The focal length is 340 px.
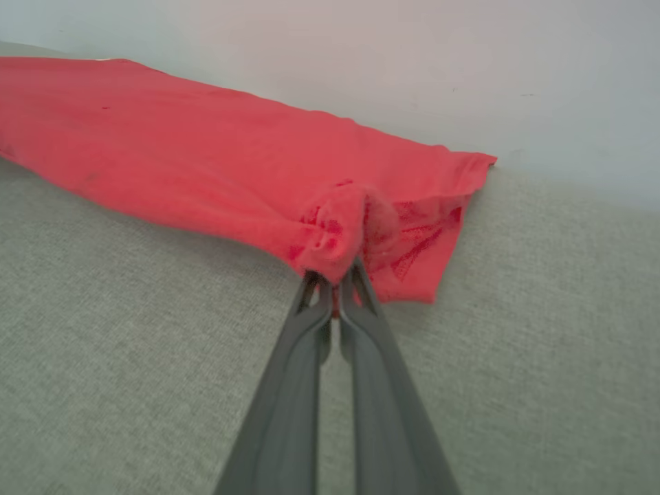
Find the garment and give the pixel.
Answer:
(167, 159)

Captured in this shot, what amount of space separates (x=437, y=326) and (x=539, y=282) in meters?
0.065

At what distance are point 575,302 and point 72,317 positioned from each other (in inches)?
9.57

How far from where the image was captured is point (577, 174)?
0.366 metres

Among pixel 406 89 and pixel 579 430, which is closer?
pixel 579 430

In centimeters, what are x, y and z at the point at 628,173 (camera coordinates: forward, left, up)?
(34.2, -31.2, 7.8)

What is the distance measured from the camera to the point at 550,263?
18.3 centimetres

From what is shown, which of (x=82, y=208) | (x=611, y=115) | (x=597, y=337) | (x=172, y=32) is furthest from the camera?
(x=172, y=32)

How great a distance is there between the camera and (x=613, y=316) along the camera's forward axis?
0.163 metres

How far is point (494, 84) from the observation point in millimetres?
333

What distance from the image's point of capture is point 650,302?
17.0 cm

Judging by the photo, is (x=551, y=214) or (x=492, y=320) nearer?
(x=492, y=320)

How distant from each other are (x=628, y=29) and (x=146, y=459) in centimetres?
42.6

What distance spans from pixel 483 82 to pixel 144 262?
1.136 feet

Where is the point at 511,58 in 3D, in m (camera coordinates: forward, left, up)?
(0.310, -0.171, 0.178)

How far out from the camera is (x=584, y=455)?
125mm

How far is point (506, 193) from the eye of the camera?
221mm

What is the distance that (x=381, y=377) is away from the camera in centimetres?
6.5
